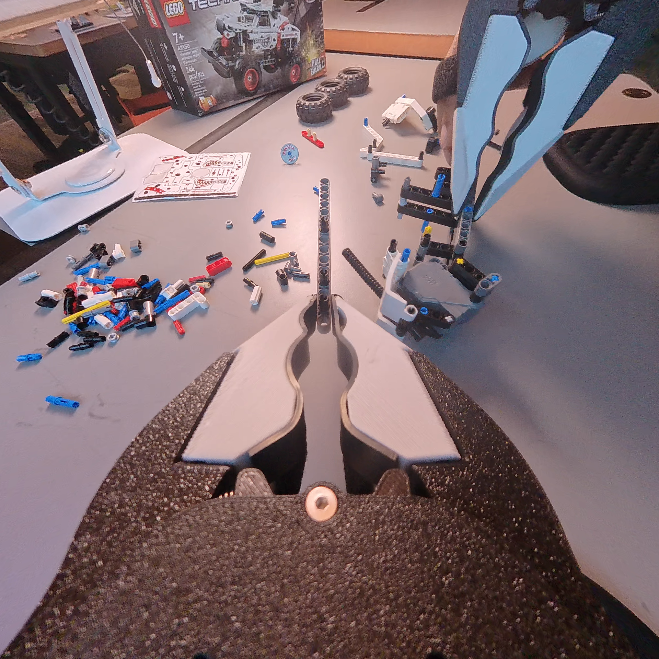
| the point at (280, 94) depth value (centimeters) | 50.4 |
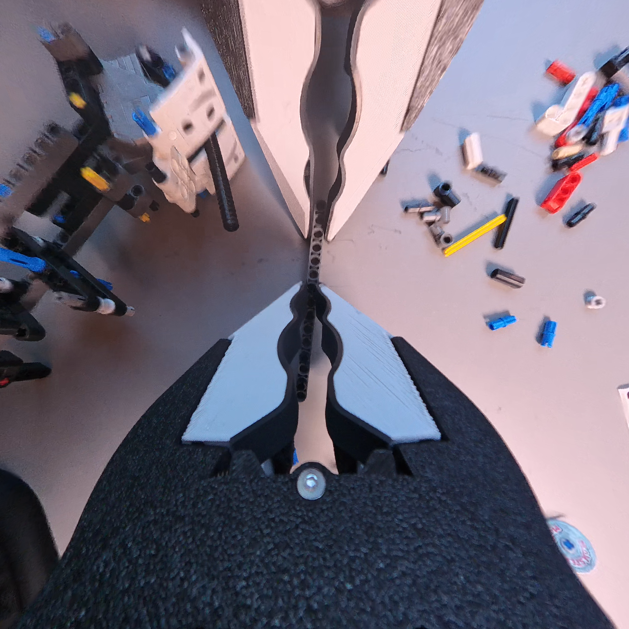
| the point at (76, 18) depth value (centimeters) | 16.2 |
